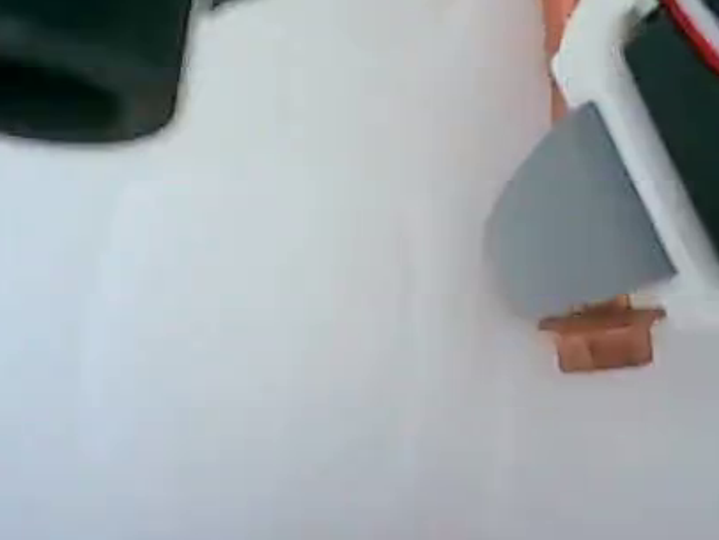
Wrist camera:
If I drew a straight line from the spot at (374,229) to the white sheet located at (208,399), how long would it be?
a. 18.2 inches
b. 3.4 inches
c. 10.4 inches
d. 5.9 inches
b
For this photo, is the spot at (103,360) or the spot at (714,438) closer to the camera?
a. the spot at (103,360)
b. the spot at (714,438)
b
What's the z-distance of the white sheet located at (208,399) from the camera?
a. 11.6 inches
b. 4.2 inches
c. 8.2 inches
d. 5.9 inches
a
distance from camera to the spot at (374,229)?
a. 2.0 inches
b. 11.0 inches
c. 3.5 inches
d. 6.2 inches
b
